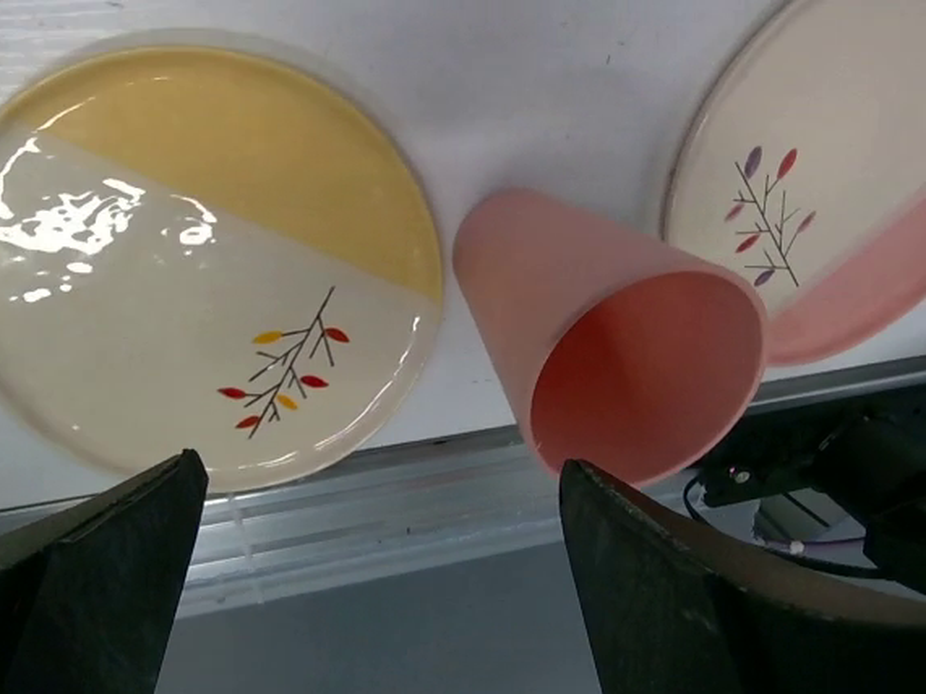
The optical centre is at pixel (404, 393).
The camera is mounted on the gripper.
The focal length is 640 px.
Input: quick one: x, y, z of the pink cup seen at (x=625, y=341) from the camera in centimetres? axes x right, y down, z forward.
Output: (9.2, -2.2, 26.5)
